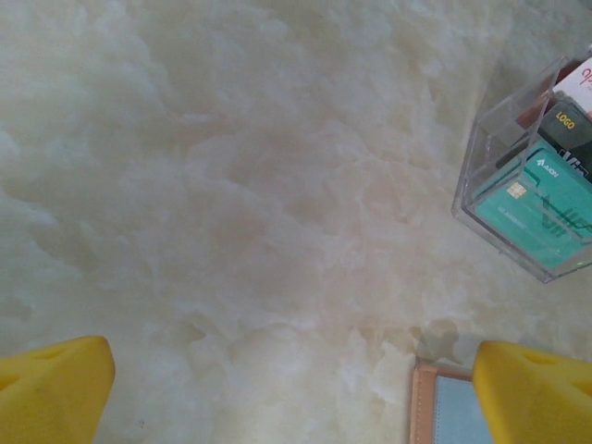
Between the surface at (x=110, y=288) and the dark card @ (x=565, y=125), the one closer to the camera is the surface at (x=110, y=288).
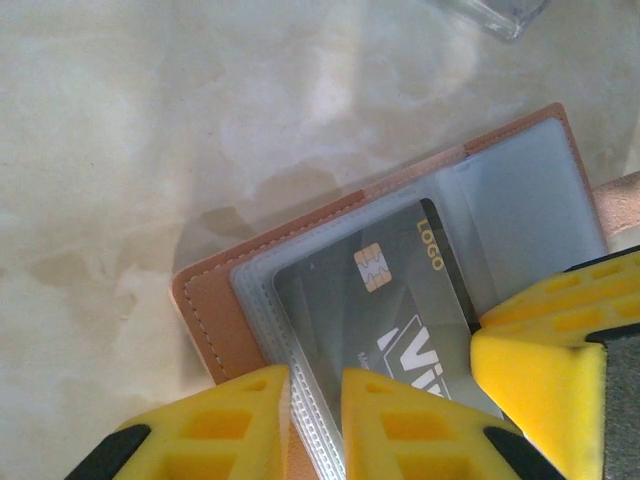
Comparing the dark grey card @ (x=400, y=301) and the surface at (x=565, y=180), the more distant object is the surface at (x=565, y=180).
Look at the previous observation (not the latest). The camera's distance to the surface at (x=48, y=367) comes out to 0.073m.
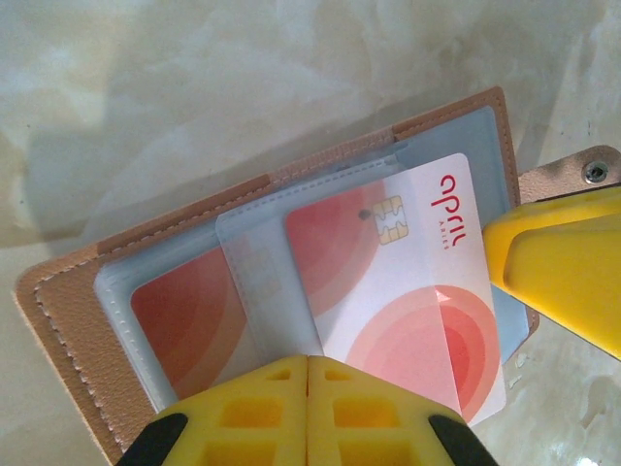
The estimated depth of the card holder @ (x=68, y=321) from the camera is 0.076m.
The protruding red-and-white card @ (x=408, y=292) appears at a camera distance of 0.102m.
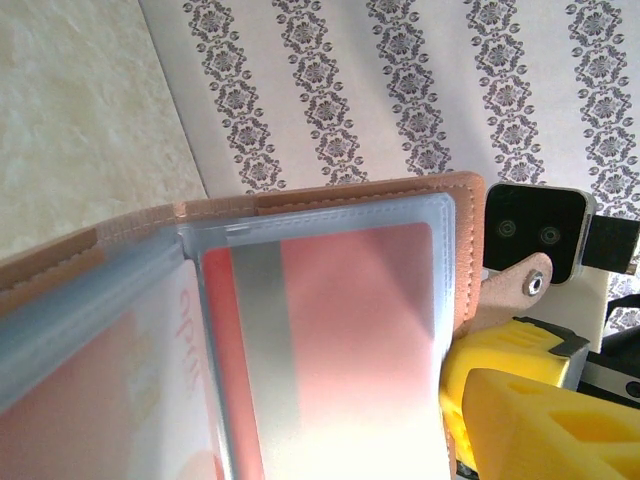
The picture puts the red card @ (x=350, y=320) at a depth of 0.098m.
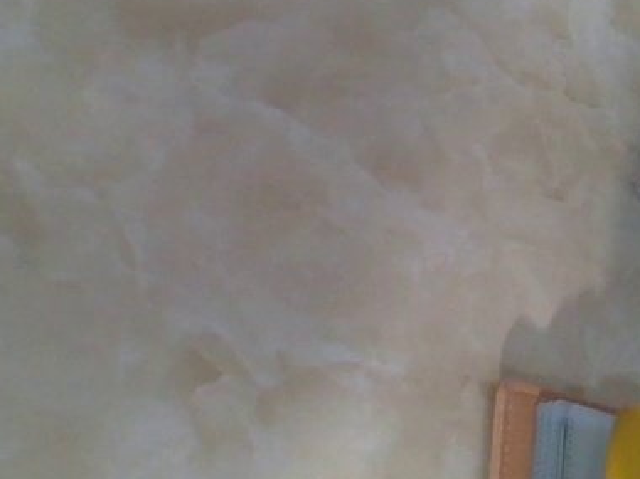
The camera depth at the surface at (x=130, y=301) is 0.162m.
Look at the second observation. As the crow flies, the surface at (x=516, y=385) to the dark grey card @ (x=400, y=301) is 0.035m.
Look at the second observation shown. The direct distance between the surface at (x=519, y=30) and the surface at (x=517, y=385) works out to 0.132m.
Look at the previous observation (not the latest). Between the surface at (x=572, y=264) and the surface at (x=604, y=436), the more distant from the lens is the surface at (x=572, y=264).
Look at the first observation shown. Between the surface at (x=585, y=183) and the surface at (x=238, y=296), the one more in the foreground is the surface at (x=238, y=296).
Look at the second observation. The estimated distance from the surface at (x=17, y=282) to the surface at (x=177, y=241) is 0.032m.
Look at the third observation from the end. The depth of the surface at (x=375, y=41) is 0.120m.
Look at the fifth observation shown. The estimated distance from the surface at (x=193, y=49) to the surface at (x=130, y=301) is 0.073m.
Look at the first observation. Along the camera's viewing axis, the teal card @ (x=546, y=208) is 0.248m out.
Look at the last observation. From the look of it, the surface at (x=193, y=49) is 0.183m from the camera.
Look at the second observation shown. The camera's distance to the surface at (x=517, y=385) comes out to 0.097m.
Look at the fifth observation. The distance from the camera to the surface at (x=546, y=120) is 0.249m.
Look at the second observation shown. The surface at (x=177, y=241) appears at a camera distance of 0.093m.
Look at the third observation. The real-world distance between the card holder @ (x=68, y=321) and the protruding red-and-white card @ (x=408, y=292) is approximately 0.080m.
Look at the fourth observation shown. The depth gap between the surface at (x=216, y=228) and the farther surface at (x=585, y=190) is 0.530m.
